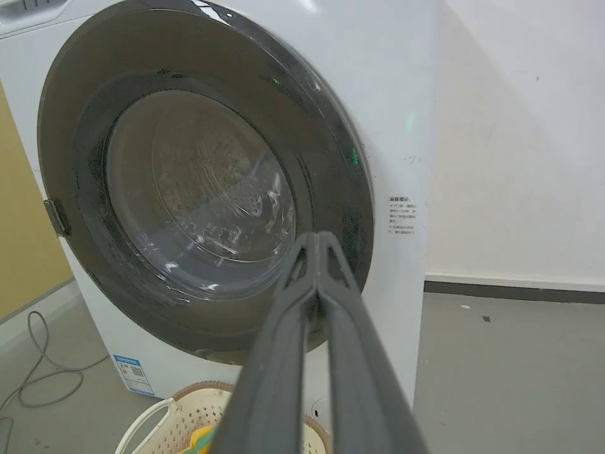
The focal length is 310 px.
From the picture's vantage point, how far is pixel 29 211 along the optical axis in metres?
0.993

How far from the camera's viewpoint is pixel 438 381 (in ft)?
2.252

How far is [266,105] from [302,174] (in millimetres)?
81

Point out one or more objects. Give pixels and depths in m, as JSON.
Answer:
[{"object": "white wall", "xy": [572, 138], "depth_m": 0.686}]

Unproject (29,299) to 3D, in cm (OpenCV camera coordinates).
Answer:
(-90.6, 24.0, 101.9)

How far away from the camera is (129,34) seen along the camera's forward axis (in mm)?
319

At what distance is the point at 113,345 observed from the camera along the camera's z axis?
64.2 cm

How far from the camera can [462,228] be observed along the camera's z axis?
0.850 m

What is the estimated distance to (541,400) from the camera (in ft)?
2.008

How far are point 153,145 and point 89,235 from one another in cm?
18.1

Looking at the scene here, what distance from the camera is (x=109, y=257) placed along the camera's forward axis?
1.644 feet

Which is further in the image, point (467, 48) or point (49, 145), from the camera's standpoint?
point (467, 48)

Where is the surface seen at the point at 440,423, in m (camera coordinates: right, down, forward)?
(0.277, 0.394, 0.601)

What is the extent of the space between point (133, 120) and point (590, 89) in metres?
0.910

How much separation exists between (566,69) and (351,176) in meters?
0.680

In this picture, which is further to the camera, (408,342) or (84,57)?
(408,342)

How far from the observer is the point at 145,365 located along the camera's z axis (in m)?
0.642
